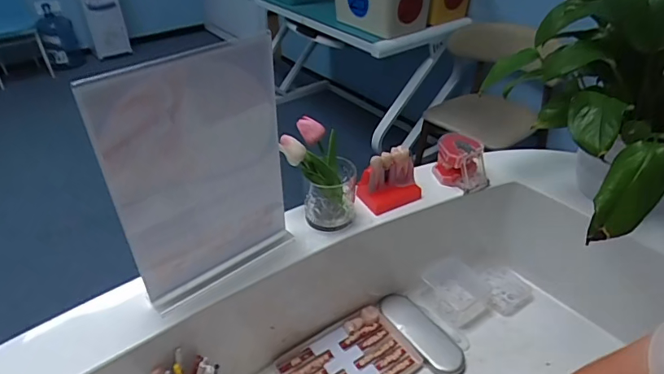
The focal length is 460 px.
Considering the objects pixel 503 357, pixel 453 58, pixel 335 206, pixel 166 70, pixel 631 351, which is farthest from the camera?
pixel 453 58

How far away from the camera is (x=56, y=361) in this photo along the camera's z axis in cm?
53.2

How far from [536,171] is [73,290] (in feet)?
6.622

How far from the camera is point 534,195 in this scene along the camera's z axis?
0.781m

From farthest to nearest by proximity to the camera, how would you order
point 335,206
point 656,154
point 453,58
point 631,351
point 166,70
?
point 453,58, point 335,206, point 656,154, point 166,70, point 631,351

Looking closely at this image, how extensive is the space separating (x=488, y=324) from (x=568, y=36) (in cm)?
49.1

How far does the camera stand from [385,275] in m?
0.839

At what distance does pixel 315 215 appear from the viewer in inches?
27.03

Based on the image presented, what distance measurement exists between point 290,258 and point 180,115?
0.271 m

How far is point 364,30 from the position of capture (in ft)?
7.423

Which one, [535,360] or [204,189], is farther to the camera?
[535,360]

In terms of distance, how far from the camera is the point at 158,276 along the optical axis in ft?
1.873

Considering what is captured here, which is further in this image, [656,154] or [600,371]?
[656,154]

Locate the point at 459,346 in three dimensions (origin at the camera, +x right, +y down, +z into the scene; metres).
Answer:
(0.209, 0.262, 0.751)

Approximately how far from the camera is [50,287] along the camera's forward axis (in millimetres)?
2050

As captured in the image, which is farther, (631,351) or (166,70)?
(166,70)

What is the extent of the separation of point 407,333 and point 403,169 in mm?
275

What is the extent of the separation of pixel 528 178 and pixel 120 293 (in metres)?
0.677

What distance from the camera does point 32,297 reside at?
197.8 cm

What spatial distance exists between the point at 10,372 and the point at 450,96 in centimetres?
224.0

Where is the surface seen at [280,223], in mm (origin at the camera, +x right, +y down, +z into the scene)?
(-77, 55, 685)

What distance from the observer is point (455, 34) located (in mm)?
2292

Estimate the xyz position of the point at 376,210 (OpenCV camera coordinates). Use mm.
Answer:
(71, 38, 731)
